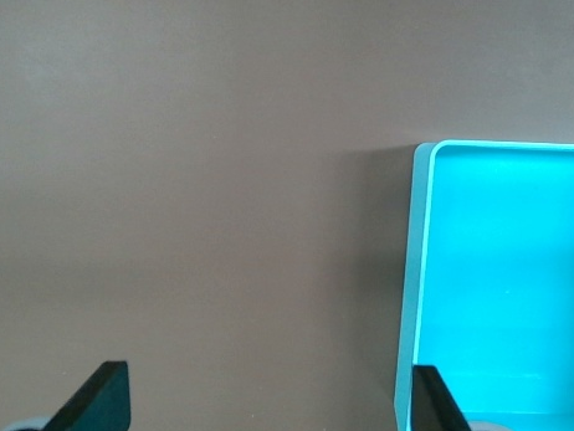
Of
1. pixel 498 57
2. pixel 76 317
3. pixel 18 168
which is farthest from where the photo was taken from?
pixel 76 317

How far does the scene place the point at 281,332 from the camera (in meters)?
0.525

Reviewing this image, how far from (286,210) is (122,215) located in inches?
6.69

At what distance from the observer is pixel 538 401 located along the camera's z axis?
1.738 ft

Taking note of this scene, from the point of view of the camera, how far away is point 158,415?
553 mm

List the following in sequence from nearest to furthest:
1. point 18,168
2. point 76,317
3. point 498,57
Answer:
point 498,57 → point 18,168 → point 76,317

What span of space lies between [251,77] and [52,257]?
0.282 m

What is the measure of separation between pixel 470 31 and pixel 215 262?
344 mm

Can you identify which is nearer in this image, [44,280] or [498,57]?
[498,57]

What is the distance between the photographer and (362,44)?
0.457 m

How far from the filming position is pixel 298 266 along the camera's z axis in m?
0.508

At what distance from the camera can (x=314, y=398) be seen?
54.0cm

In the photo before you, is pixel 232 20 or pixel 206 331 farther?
pixel 206 331

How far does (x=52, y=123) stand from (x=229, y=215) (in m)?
0.199

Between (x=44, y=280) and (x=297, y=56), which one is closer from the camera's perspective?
(x=297, y=56)

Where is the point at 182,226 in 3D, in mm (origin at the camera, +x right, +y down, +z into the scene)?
(-108, 11, 504)

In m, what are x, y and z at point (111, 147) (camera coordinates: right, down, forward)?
(-0.177, -0.069, 0.489)

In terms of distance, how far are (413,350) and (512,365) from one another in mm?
175

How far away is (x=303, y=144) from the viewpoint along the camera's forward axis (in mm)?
481

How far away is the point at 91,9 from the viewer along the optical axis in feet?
1.512

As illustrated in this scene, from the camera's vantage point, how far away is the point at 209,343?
53.1cm

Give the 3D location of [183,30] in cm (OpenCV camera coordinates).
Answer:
(-10.0, -17.9, 46.2)

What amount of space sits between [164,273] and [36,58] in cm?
24.8
